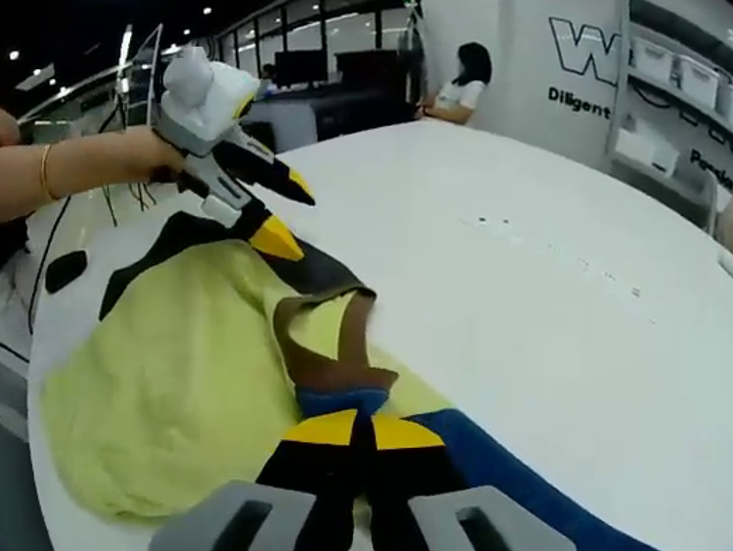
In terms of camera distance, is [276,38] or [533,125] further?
[276,38]

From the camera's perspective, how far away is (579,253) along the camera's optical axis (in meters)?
0.310

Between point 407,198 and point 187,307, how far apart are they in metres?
0.318

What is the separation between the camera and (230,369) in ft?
0.627

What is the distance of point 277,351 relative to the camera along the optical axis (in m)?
0.202

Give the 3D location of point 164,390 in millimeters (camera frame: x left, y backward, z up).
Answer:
(144, -167, -83)

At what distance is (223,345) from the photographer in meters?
0.205

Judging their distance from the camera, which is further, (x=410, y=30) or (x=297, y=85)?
(x=297, y=85)

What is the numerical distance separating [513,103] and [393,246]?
2.411m

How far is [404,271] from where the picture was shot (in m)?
0.286

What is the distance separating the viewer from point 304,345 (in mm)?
201

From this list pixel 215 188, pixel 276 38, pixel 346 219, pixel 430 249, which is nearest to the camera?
pixel 215 188

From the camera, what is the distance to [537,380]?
0.609ft

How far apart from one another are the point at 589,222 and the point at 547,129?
2.111 meters

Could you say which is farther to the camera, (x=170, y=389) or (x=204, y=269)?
(x=204, y=269)

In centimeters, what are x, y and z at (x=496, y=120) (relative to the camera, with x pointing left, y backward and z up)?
(-108.2, -206.6, 127.6)

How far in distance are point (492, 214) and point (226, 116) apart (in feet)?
1.123

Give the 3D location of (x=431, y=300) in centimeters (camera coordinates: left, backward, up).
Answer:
(-5.7, -25.5, -2.1)

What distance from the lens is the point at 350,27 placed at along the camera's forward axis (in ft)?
9.255

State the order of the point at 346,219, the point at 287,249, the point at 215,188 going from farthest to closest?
the point at 346,219 > the point at 287,249 > the point at 215,188

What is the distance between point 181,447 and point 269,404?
0.066 m

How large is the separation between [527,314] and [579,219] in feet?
0.894

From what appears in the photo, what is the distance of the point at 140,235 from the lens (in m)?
0.372
